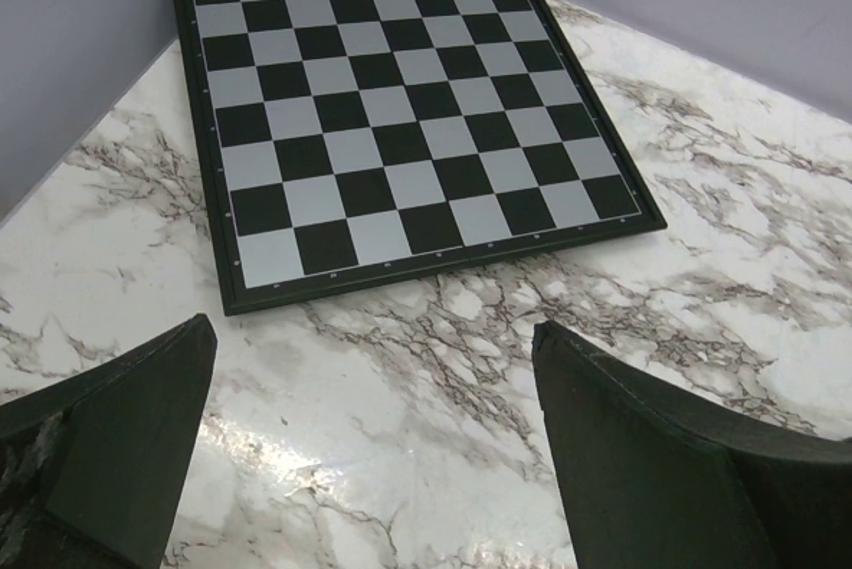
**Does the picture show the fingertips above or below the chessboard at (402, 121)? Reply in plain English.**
The fingertips appear below the chessboard at (402, 121) in the picture.

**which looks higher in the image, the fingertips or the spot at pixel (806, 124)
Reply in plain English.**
In the image, the spot at pixel (806, 124) appears higher than the fingertips.

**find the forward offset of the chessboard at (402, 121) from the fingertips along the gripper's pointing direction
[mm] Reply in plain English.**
Projected onto the approach axis, the distance from the fingertips to the chessboard at (402, 121) comes to 268mm.

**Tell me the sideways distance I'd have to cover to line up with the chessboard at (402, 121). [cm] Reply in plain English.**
Lining my fingers up with the chessboard at (402, 121) takes a sideways move of 1.2cm right.

